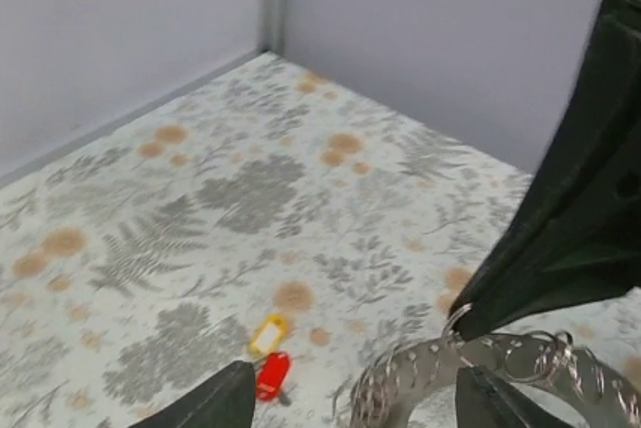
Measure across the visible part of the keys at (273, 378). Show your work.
Actual size ≈ 4.1 cm
Edge pixels: (273, 353), (273, 400)
Size in the image = 400 - 353 = 47 px
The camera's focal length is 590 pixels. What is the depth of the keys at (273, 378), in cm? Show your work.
Depth = focal length · actual size / size in the image = 590 · 4.1 / 47 = 51.5 cm
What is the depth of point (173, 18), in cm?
75.1
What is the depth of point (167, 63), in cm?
78.0
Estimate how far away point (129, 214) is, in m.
0.623
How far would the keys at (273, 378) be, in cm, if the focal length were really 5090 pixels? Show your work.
Depth = focal length · actual size / size in the image = 5090 · 4.1 / 47 = 444.0 cm
